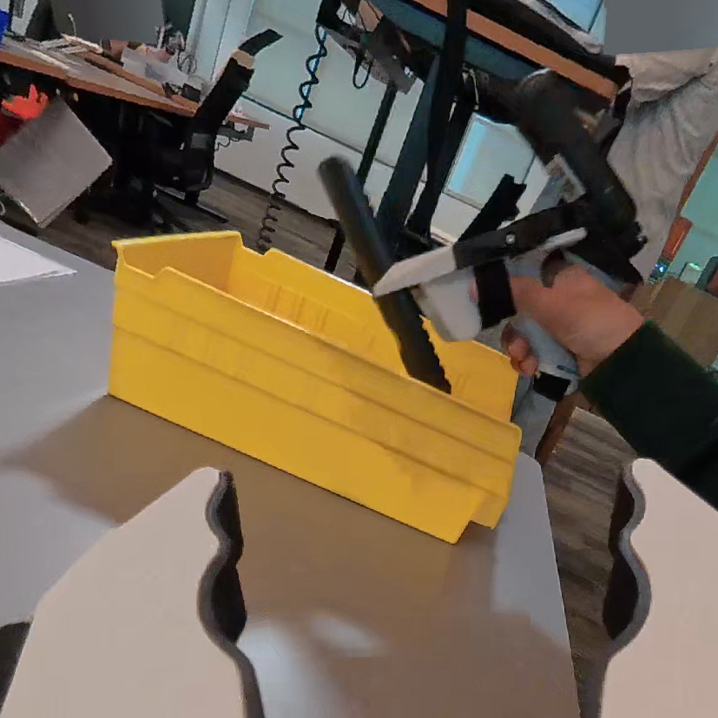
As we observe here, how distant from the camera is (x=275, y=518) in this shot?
427 millimetres

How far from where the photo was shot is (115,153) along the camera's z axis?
402.8cm

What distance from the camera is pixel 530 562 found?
0.497m

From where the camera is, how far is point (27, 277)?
671mm

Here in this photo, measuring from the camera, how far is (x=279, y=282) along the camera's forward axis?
667 millimetres

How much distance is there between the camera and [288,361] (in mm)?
465

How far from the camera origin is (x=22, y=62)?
275.4 cm

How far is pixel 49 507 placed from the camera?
0.363m
